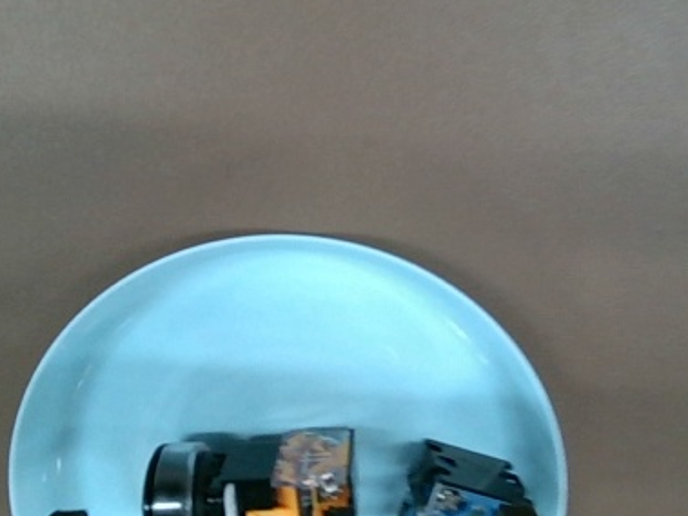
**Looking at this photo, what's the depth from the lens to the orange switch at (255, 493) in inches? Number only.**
8.5

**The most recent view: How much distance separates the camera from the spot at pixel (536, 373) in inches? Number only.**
9.6

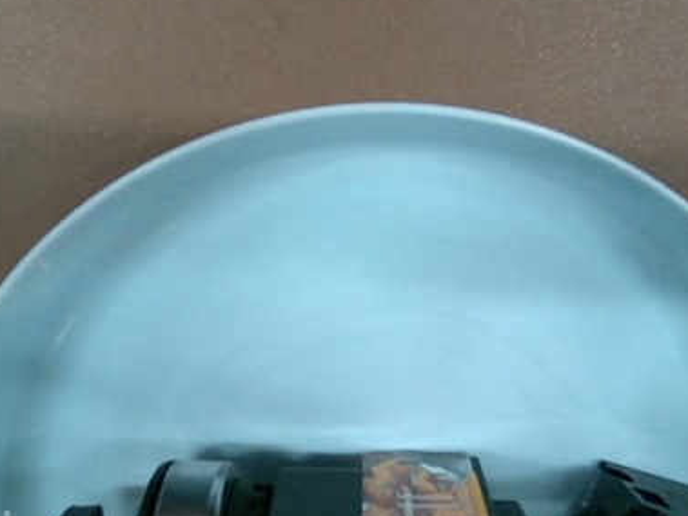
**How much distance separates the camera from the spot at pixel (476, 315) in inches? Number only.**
5.8

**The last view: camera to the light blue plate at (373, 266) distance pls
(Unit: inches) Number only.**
5.7

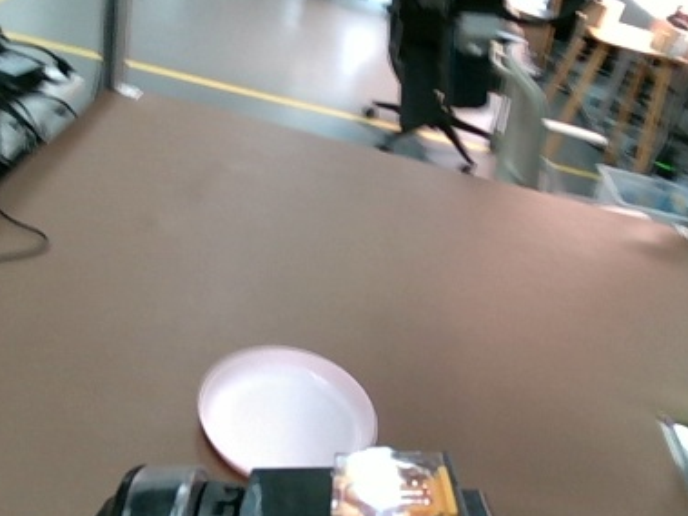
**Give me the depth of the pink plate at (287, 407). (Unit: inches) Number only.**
31.0

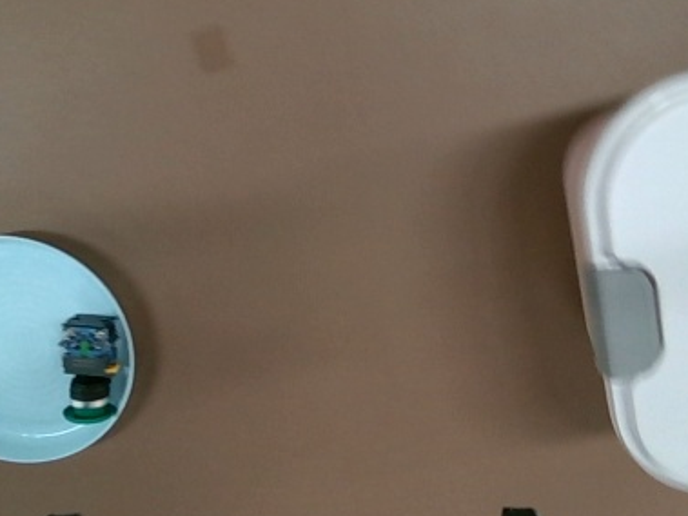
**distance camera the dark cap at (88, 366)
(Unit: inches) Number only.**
20.6

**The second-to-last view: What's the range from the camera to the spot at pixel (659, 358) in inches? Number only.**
43.2

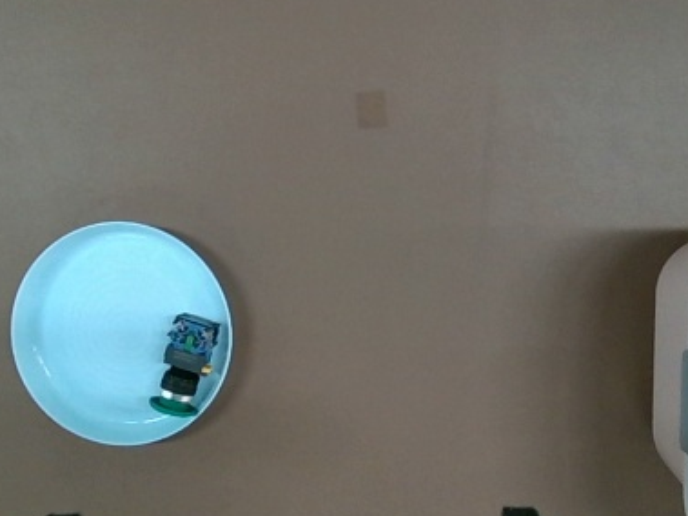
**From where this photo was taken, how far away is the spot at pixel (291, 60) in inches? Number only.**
22.5

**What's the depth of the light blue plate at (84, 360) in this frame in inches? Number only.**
23.3

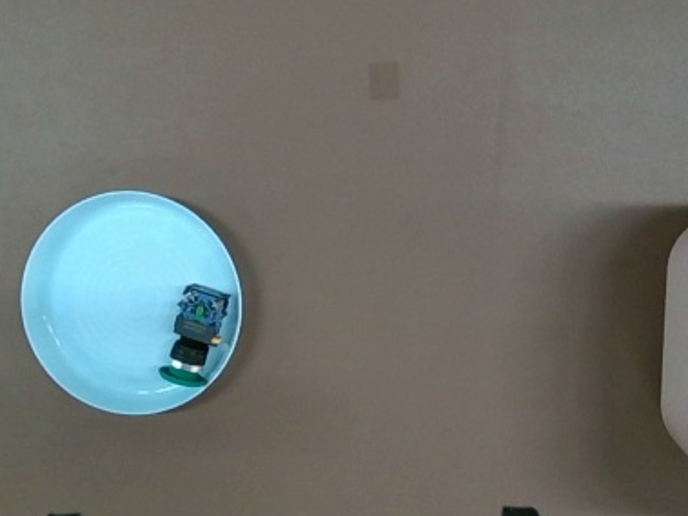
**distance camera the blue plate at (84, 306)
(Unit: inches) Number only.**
23.3

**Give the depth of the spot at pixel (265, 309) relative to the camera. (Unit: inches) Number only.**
23.0

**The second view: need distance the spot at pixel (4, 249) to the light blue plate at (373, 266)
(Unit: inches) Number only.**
3.0

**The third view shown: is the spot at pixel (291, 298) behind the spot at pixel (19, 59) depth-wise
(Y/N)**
N

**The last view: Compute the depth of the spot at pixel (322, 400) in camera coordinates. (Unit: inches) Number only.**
23.2

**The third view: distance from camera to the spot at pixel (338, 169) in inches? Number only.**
54.2

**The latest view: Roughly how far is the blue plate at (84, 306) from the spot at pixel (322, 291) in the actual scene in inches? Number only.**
7.9

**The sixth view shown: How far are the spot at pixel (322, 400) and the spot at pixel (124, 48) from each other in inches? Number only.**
13.1

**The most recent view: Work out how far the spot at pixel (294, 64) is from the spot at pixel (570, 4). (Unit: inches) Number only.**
8.8

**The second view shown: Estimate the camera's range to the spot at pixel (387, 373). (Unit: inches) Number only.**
5.9

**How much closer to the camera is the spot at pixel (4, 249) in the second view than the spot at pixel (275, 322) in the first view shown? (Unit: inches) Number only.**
3.5

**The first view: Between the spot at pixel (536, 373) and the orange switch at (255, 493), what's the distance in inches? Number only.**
4.1

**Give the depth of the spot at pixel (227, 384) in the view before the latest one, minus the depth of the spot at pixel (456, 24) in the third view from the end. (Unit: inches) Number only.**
3.9

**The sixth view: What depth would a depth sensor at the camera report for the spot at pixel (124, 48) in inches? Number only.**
22.6

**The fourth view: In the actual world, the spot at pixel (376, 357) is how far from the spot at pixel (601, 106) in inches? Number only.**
9.8

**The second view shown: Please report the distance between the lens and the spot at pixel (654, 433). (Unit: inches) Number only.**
6.0

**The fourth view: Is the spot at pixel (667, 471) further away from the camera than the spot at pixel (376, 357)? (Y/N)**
N

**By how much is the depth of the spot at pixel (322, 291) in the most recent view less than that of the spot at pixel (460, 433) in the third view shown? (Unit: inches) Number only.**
10.4

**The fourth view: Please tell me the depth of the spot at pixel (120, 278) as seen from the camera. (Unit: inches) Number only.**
21.2

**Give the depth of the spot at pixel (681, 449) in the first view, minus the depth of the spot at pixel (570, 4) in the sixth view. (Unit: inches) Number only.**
-11.9

